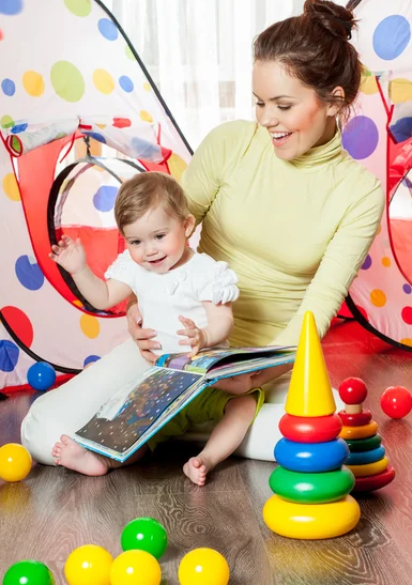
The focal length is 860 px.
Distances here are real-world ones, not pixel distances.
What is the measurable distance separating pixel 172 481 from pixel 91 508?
0.19 meters

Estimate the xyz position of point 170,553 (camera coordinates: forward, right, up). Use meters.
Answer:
(1.22, -0.05, -0.37)

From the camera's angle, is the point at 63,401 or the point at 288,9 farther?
the point at 288,9

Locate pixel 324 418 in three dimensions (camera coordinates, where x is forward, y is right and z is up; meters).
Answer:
(1.25, 0.17, -0.18)

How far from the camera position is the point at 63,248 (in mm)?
1575

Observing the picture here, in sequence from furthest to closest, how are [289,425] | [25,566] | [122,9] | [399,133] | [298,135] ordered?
[122,9]
[399,133]
[298,135]
[289,425]
[25,566]

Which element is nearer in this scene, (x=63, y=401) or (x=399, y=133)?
(x=63, y=401)

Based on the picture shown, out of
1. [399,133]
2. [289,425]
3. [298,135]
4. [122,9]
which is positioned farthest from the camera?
[122,9]

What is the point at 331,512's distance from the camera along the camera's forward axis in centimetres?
125

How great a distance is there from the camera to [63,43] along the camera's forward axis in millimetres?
2332

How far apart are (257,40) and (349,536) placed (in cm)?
91

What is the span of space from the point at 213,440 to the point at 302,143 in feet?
1.90

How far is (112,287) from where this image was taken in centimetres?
168

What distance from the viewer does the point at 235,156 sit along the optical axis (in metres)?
1.79

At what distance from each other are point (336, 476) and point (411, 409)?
2.64 ft

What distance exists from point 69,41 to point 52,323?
0.77 m

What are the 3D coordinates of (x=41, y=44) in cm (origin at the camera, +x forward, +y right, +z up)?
(228, -44, 66)

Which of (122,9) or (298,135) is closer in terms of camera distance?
(298,135)

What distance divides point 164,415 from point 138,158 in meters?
1.25

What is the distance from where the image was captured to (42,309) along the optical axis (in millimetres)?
2343

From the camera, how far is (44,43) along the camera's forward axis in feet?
7.52

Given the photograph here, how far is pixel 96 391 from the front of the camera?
1653 mm

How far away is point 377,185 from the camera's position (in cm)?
169
